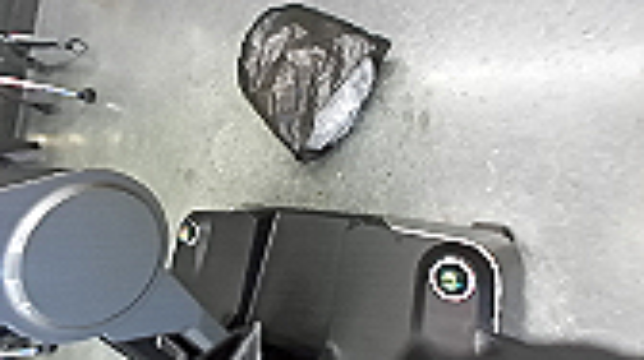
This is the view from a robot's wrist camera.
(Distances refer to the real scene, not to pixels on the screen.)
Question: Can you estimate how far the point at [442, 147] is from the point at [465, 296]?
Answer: roughly 39.8 centimeters

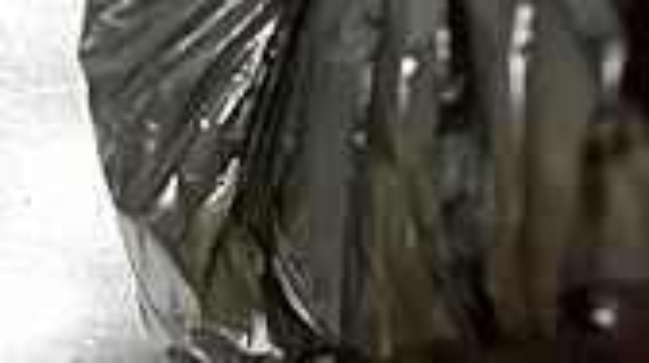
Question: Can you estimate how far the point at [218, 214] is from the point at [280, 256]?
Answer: roughly 3.1 centimeters

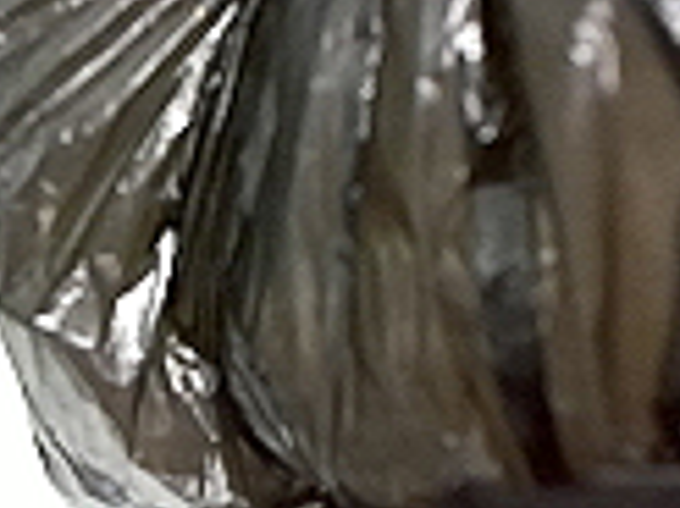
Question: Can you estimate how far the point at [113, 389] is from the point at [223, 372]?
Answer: roughly 3.0 centimeters

